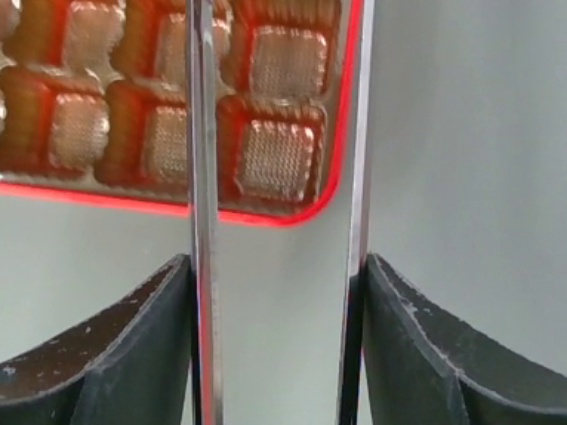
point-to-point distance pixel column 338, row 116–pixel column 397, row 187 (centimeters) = 6.9
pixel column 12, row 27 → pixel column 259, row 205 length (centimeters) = 12.0
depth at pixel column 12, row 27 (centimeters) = 22.5
